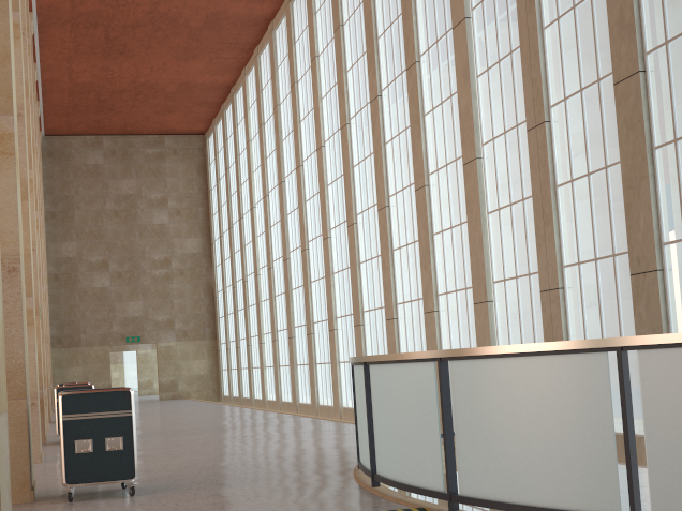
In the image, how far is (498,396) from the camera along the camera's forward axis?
9.58 m

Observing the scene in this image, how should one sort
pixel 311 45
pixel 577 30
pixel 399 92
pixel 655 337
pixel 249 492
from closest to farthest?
pixel 655 337 → pixel 249 492 → pixel 577 30 → pixel 399 92 → pixel 311 45

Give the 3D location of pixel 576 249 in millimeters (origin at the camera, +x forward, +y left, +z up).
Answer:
(19531, -4722, 115)

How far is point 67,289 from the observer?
194ft

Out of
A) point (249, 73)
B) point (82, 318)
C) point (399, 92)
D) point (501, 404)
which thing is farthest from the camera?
point (82, 318)

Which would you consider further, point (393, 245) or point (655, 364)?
point (393, 245)

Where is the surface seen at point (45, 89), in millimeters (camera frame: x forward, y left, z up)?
(50566, 15881, 8939)

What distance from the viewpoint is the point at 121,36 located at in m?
43.8

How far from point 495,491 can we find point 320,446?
33.5ft

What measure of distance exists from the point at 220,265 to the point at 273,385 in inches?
604

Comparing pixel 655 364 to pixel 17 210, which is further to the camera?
pixel 17 210

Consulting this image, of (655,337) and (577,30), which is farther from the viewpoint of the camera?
(577,30)

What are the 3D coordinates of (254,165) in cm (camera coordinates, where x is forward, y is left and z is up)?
(4889, 445, 462)

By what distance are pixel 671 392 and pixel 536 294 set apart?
42.9 feet

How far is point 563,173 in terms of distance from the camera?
1995 centimetres

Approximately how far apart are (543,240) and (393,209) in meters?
9.55

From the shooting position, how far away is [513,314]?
22202 millimetres

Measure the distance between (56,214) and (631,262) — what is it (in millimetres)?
48168

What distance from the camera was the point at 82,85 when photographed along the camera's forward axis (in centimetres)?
5038

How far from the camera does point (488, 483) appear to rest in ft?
31.8

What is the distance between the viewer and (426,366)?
10728 mm

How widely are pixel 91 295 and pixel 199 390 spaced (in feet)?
30.4

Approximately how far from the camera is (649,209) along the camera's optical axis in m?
17.0
